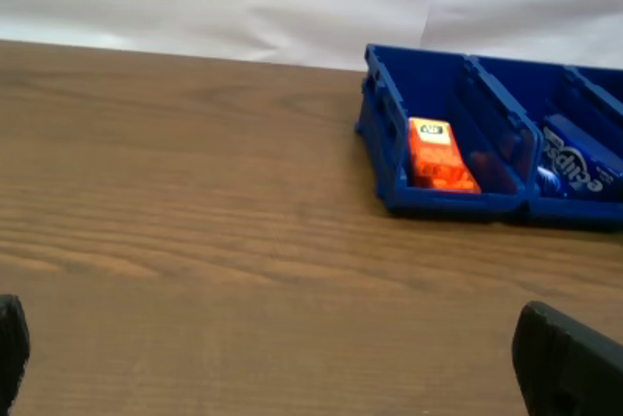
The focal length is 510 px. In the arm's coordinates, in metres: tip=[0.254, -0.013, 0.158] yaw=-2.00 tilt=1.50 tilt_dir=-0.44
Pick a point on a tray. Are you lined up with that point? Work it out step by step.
Tray: at (387, 151)
Where the gripper would land, going straight down: below the image
Error right in the image ≈ 0.096 m
Error up in the image ≈ 0.279 m
Image right, in the arm's axes = (cos(yaw), sin(yaw)) = (cos(-2.00), sin(-2.00)) = (-0.416, -0.909)
Image up, in the arm's axes = (-sin(yaw), cos(yaw)) = (0.909, -0.416)
Move = error right × image right + error up × image up = 0.096 × (-0.416, -0.909) + 0.279 × (0.909, -0.416) = (0.214, -0.203) m
Target = tip + move = (0.254, -0.013) + (0.214, -0.203) = (0.468, -0.216) m
Length of the move = √(0.214² + (-0.203)²) = 0.295 m
Lined up (within 0.02 m)? 0.295 ≥ 0.02, so no
